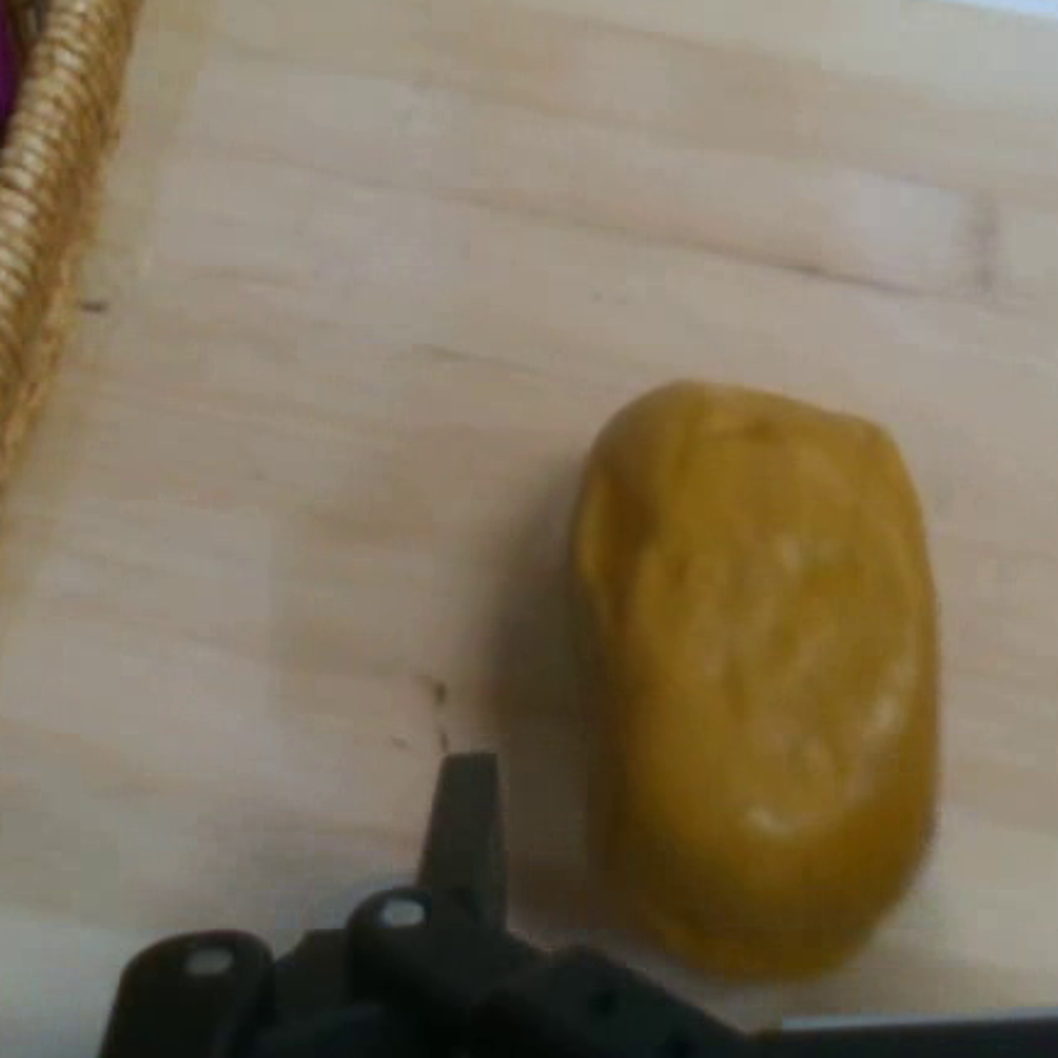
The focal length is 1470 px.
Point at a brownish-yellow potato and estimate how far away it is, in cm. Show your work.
Position in the image: (752, 552)
Edge pixels: (738, 391), (784, 974)
Apparent size = sqrt((784 - 738)^2 + (974 - 391)^2) = 585 px
Actual size ≈ 8.7 cm
Distance = focal length * actual size / apparent size = 1470 * 8.7 / 585 = 21.9 cm
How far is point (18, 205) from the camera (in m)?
0.208
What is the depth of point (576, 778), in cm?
24.8
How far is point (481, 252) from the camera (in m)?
0.280
